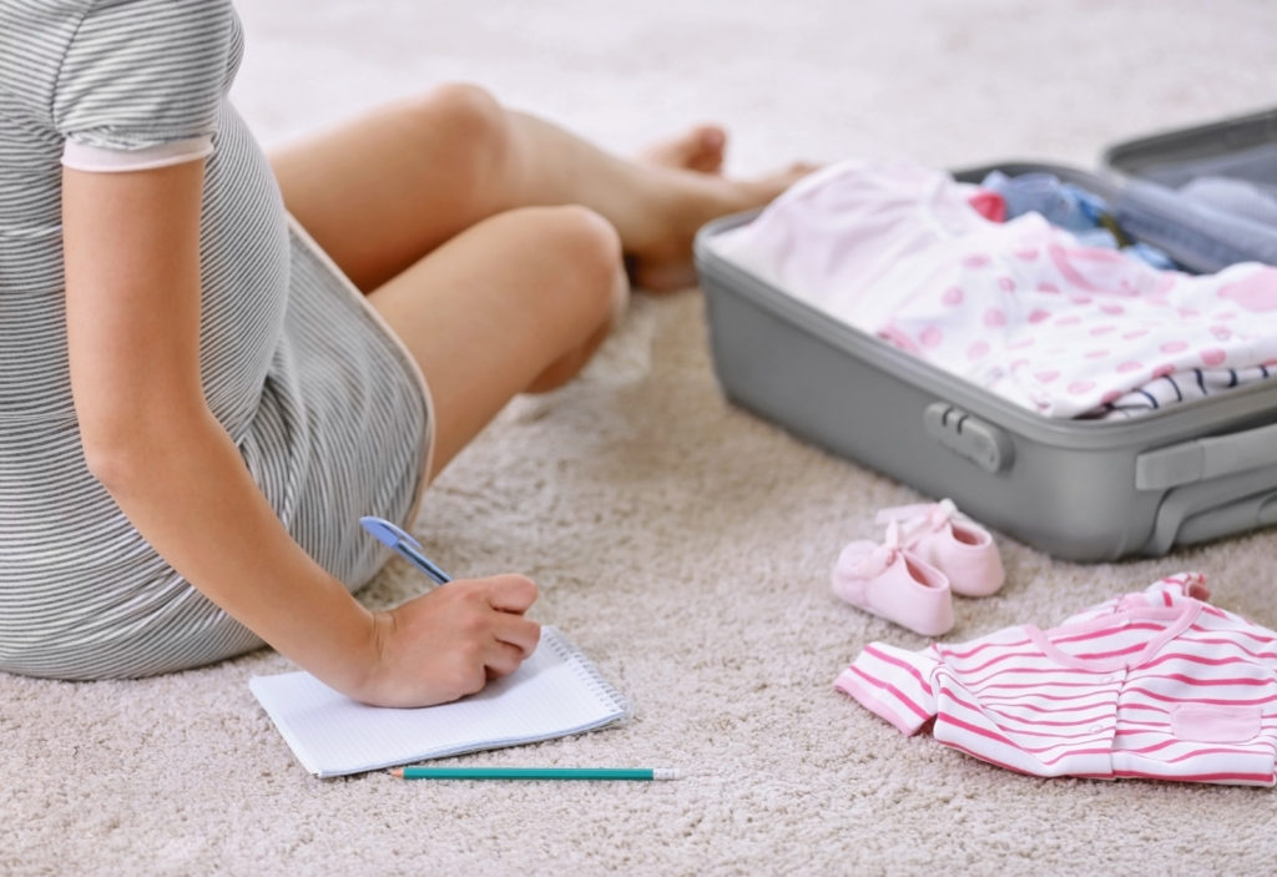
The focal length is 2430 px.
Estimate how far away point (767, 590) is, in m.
1.637
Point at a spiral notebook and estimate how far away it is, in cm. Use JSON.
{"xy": [443, 726], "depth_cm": 145.7}
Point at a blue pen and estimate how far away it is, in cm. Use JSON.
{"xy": [404, 547], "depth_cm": 151.4}
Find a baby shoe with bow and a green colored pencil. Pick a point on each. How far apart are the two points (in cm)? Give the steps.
Baby shoe with bow: at (950, 545), depth ≈ 160.9 cm
Green colored pencil: at (536, 772), depth ≈ 142.6 cm
Offset in the image plane ≈ 29.5 cm
Depth offset = 160.9 − 142.6 = 18.3 cm
Straight-line distance = √(offset in the image plane² + depth offset²) = √(29.5² + 18.3²) = 34.7 cm
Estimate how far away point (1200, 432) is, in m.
1.587
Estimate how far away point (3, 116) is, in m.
1.286
